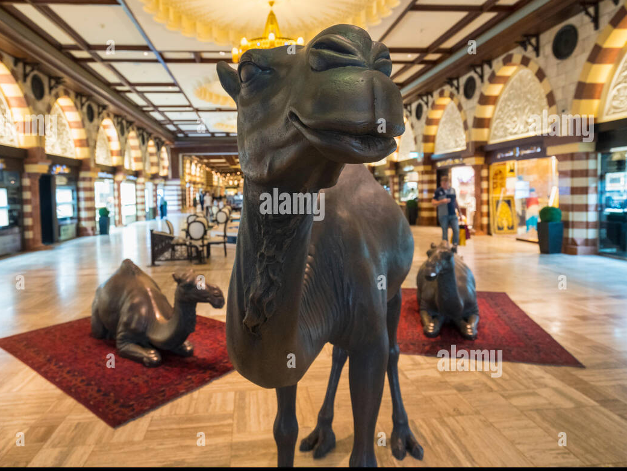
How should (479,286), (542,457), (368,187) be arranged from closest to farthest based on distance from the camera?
(368,187) < (542,457) < (479,286)

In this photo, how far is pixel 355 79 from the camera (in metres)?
0.85

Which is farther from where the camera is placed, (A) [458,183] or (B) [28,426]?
(A) [458,183]

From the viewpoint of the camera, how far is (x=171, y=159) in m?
35.8

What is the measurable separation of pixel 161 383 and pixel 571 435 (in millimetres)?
3255

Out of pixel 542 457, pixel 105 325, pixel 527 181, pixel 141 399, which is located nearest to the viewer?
pixel 542 457

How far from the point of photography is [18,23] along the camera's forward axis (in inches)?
431

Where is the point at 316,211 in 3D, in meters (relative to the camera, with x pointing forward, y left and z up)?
(1.19, -0.01, 0.07)

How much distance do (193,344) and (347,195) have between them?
3476 millimetres

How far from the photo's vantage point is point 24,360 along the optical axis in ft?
14.3

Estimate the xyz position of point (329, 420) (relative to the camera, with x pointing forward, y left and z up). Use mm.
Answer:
(2872, -105, -1222)

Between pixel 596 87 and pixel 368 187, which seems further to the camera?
pixel 596 87

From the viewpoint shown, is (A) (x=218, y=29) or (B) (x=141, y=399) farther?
(A) (x=218, y=29)

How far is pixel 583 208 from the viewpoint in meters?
11.7

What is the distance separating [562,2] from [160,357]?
11540mm

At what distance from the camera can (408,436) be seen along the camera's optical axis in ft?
9.41

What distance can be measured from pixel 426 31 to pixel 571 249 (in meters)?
7.49

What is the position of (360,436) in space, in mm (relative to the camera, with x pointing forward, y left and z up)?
(1886, -202, -873)

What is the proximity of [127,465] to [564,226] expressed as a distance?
1264 centimetres

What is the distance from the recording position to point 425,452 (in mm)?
2837

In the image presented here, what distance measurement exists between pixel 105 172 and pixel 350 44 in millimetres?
23064

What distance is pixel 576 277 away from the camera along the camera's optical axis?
343 inches

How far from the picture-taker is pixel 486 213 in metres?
17.0
